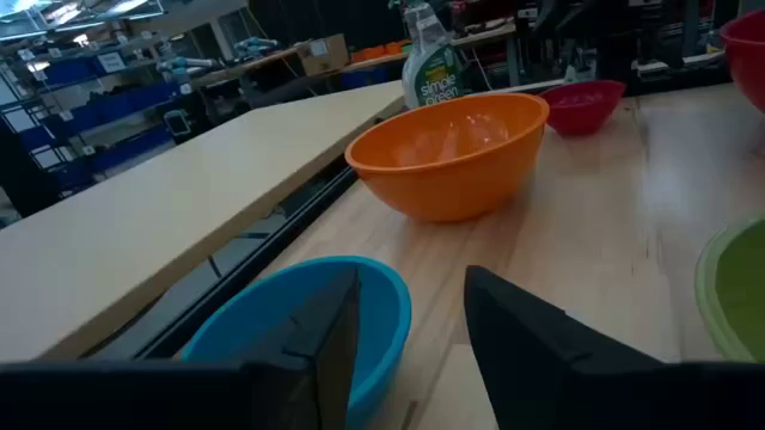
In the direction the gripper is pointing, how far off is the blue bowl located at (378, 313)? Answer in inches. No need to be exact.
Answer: Around 5 inches forward.
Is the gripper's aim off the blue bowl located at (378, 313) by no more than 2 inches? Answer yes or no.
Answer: No.
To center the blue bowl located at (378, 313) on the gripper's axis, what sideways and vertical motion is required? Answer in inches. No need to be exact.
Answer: Move 1 inch left and 4 inches down.
